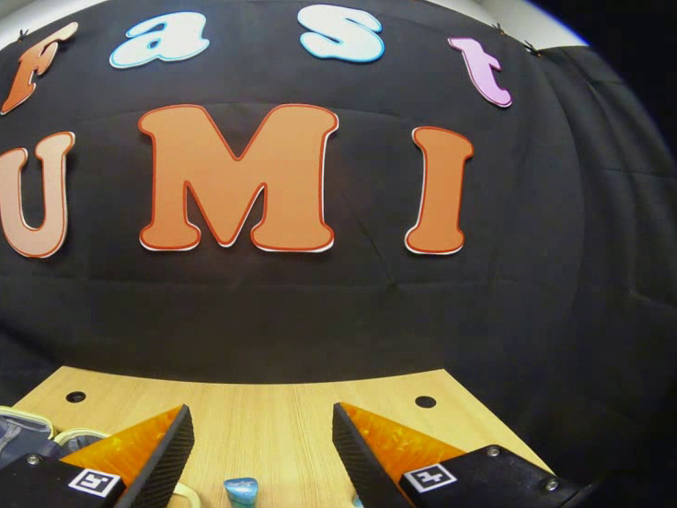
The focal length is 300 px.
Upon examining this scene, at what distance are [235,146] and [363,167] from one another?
0.808 ft

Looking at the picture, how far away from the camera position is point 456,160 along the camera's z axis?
2.003 feet

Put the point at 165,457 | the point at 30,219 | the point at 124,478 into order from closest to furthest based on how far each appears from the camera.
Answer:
the point at 124,478
the point at 165,457
the point at 30,219

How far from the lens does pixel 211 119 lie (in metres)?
0.452

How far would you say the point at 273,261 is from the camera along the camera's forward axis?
55.7cm

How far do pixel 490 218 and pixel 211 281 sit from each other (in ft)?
2.215

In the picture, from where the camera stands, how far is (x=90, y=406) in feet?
1.321

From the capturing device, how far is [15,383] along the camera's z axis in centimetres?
35.2

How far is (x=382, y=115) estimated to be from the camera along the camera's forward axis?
0.542m

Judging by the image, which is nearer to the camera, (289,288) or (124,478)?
(124,478)

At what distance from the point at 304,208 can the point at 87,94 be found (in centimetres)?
54.5

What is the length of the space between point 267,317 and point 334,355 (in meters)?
0.203

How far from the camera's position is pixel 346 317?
63.8cm

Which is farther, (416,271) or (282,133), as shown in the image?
(416,271)

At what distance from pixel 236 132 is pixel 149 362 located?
0.614 metres

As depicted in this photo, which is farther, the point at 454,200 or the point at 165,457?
the point at 454,200

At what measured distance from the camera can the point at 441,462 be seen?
76mm

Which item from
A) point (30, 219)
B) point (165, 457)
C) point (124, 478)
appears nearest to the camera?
point (124, 478)

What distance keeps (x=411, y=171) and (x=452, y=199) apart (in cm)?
12.3

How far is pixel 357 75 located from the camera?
1.674ft

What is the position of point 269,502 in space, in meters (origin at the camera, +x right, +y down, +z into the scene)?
(-0.067, 0.440, 0.297)

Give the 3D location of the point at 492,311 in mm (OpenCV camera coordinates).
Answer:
(460, 168, 760)

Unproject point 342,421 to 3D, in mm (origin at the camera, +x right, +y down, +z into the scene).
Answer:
(8, 95, 128)
